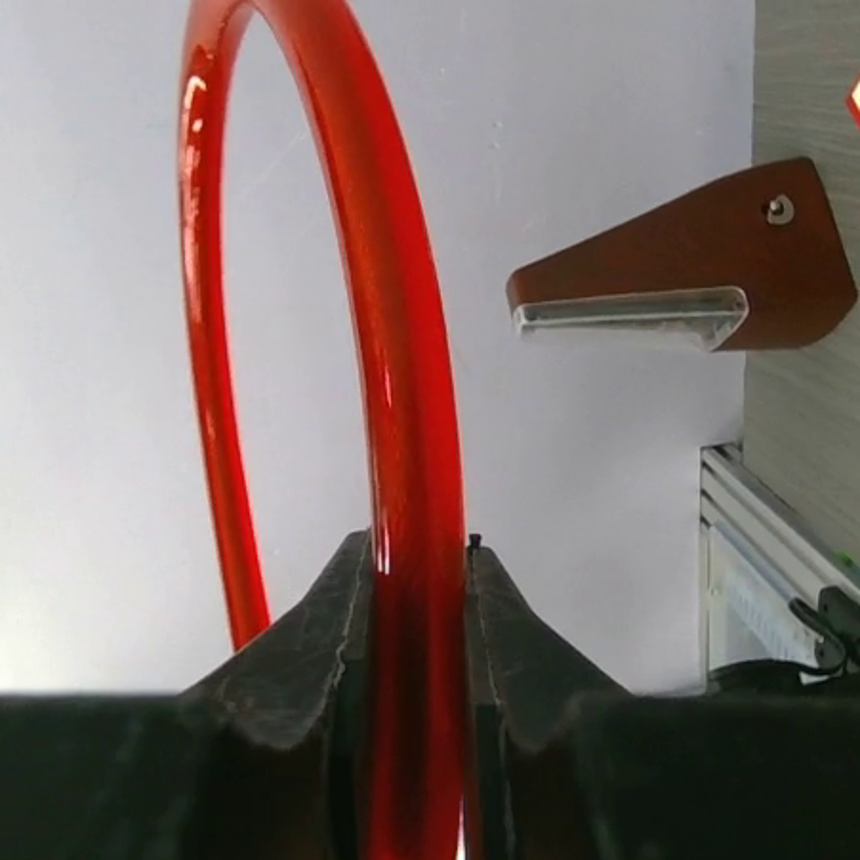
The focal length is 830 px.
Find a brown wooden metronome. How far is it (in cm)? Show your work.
Position in the image: (719, 267)
Edges: (554, 330), (838, 236)
Size in pixels = √((838 − 554)² + (330 − 236)²) = 299 px
Real size ≈ 18.2 cm
Distance = focal length × real size ÷ size in pixels = 830 × 18.2 ÷ 299 = 50.5 cm
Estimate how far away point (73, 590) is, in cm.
73.7
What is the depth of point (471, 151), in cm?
63.5
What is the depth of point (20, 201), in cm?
60.0
